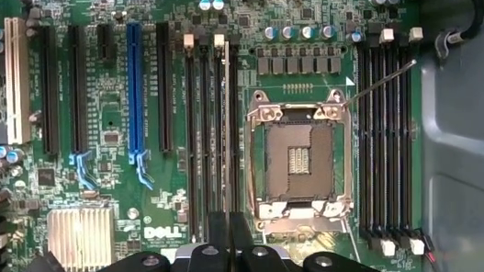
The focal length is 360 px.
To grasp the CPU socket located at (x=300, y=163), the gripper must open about 7.7 centimeters.
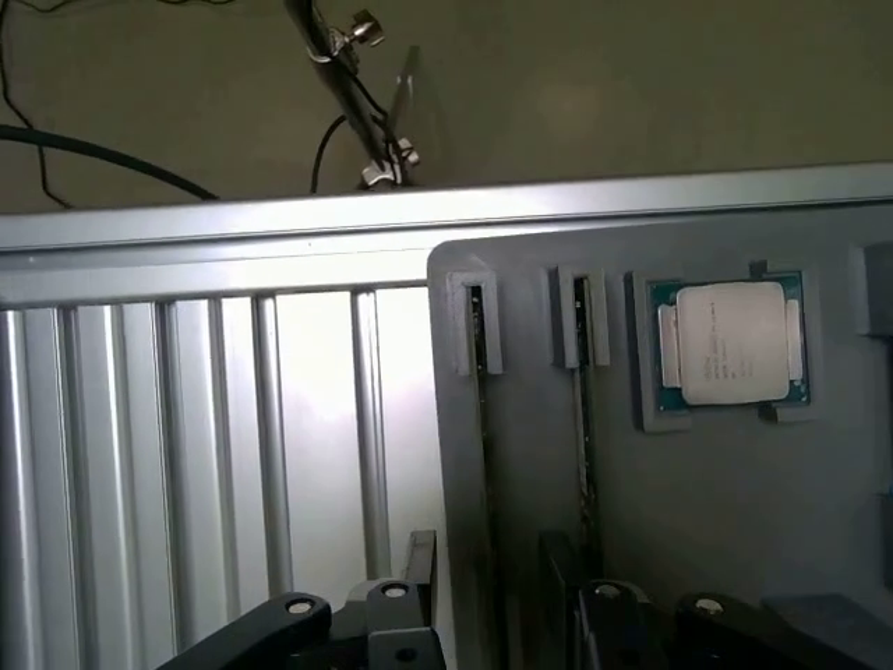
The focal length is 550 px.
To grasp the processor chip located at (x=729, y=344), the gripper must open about 3.9 centimeters.
